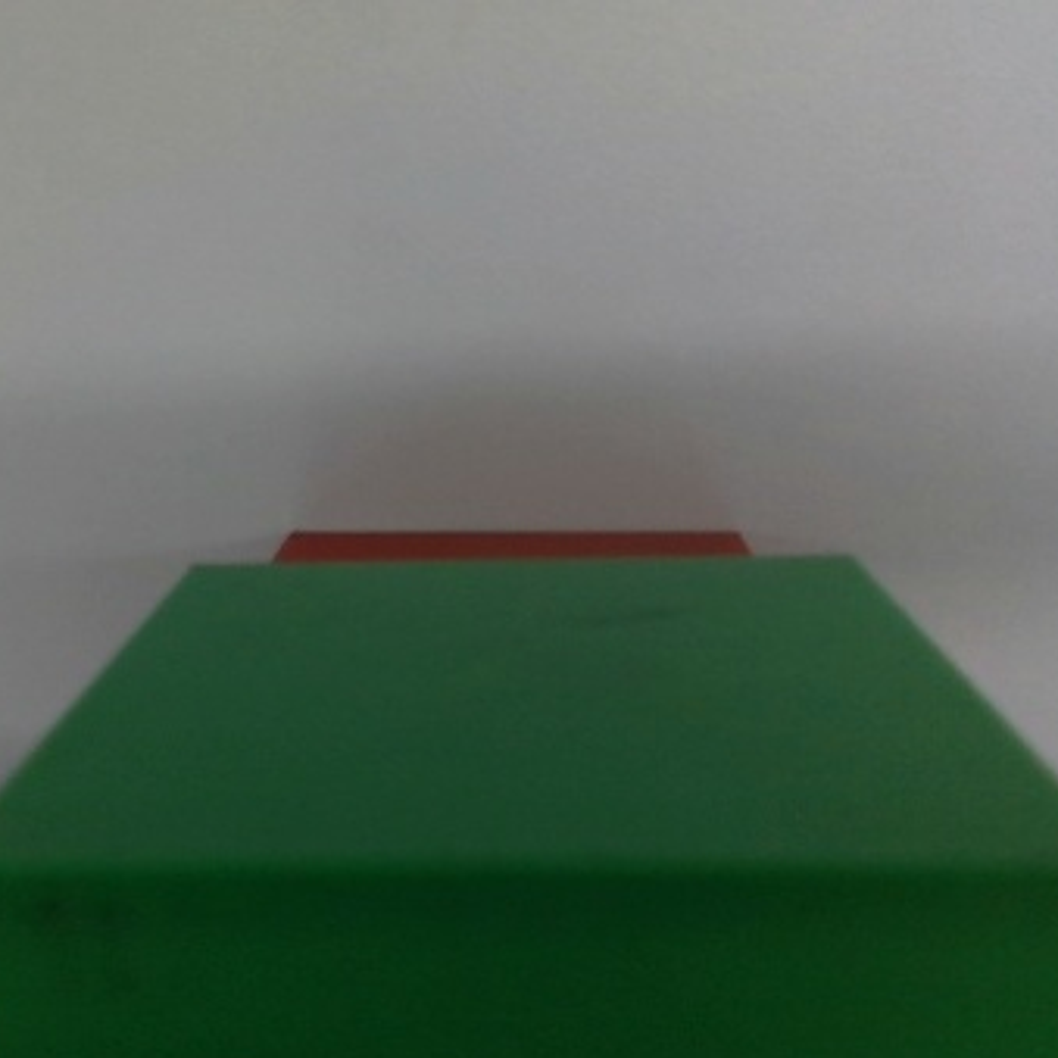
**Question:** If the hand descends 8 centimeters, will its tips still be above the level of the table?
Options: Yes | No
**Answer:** No

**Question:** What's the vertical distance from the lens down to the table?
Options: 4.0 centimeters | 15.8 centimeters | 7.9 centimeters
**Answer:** 15.8 centimeters

